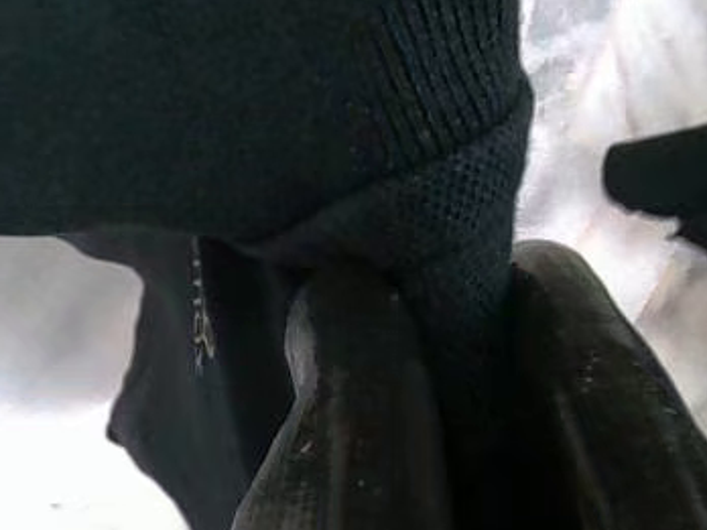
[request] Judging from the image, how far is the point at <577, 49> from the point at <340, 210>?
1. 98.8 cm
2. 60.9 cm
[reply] 1.
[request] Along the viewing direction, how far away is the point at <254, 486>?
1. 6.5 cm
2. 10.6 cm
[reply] 1.
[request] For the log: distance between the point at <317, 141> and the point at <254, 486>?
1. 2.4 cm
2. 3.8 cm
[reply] 2.
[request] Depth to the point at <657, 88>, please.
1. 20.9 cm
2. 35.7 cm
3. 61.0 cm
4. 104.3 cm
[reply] 4.
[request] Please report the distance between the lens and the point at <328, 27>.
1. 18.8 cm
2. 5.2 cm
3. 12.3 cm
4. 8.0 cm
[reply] 4.
